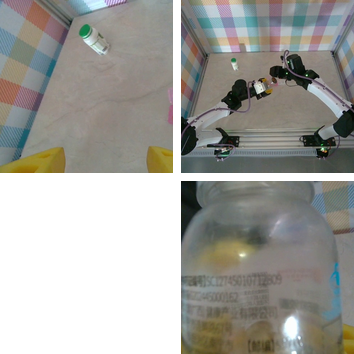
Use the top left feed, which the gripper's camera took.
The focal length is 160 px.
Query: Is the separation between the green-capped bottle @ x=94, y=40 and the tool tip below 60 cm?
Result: yes
